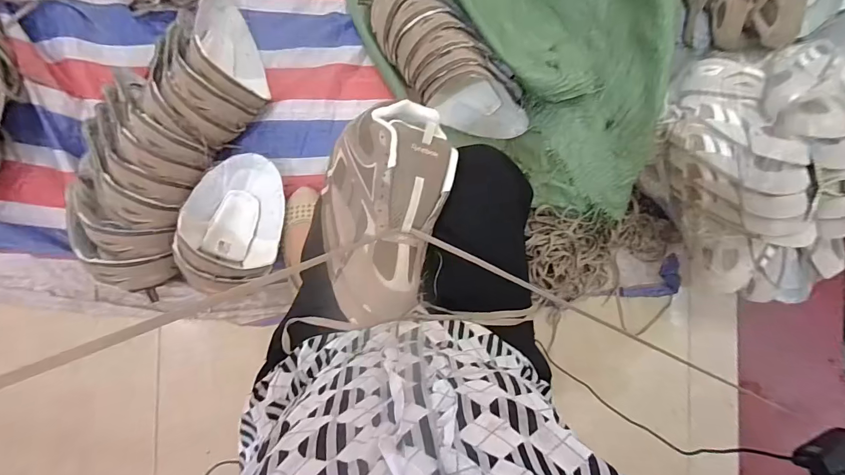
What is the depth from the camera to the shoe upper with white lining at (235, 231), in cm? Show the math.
Edge pixels: (228, 157), (228, 289)
True size parallel to the image plane ≈ 24.5 cm
Size in pixels = 289 − 157 = 132 px
Focal length ≈ 380 px
Distance from the camera = focal length × true size ÷ size in pixels = 380 × 24.5 ÷ 132 = 70.5 cm
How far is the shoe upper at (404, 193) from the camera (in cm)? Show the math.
Edge pixels: (411, 101), (347, 320)
True size parallel to the image plane ≈ 25.1 cm
Size in pixels = √((411 − 347)² + (320 − 101)²) = 228 px
Distance from the camera = focal length × true size ÷ size in pixels = 380 × 25.1 ÷ 228 = 41.8 cm
